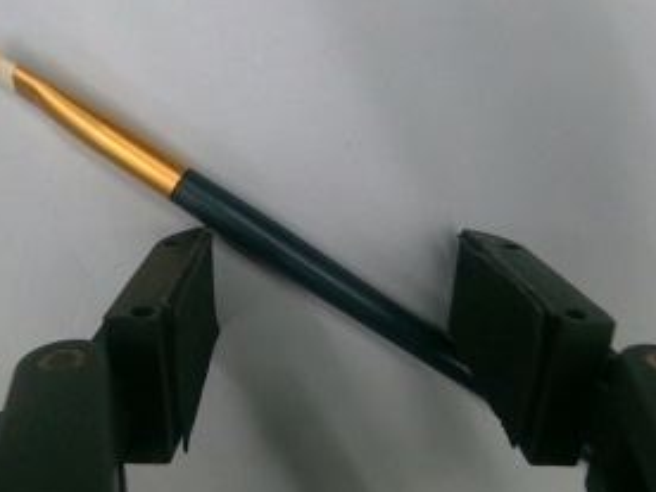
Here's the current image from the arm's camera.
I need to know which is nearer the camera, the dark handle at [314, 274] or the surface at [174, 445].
That's the surface at [174, 445].
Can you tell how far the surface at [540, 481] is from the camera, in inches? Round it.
It's roughly 5 in from the lens.
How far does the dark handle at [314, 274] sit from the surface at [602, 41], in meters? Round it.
Roughly 0.07 m.
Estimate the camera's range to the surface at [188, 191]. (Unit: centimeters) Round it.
Close to 10 cm.
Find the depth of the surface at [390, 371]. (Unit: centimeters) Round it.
Depth: 11 cm.
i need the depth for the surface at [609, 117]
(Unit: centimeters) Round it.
About 11 cm.
